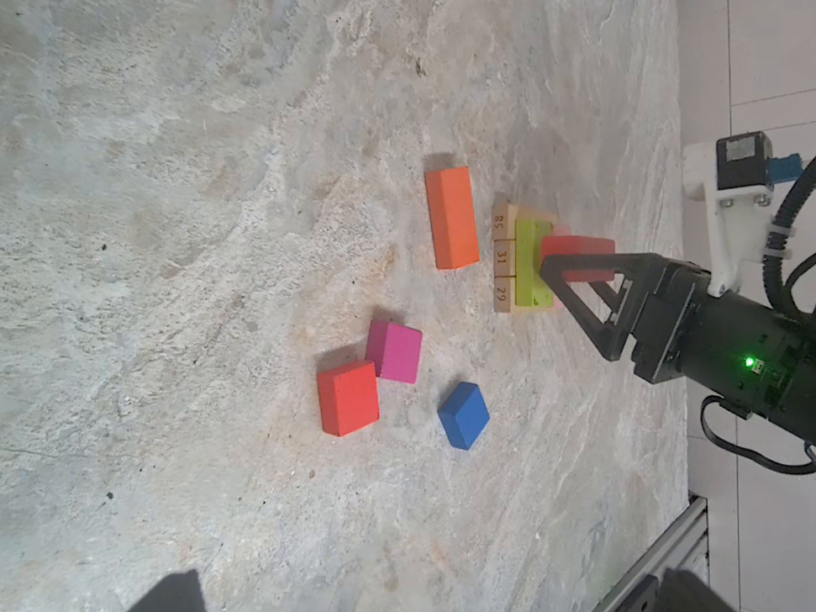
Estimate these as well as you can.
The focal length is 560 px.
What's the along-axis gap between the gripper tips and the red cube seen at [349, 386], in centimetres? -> It's 18.1 centimetres.
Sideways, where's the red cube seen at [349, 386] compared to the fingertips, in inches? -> 1.6 inches to the left or so.
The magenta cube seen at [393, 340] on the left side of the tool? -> Yes.
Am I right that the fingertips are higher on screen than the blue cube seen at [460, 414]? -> No.
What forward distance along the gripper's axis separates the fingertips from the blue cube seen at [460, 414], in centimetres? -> 23.1 centimetres.
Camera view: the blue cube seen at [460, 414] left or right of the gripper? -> Looks like right.
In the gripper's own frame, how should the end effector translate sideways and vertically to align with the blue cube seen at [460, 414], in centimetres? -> In gripper coordinates, pointing the fingers straight at the blue cube seen at [460, 414] calls for a shift of 2.4 centimetres to the right and 15.3 centimetres down.
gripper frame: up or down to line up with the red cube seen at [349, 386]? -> To aim directly at the red cube seen at [349, 386], the end effector must shift, in its own frame, down.
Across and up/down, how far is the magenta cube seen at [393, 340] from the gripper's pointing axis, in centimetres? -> It's 1.7 centimetres to the left and 8.7 centimetres down in the gripper's frame.
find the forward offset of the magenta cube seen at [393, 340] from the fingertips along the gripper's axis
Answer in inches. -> 8.3 inches.
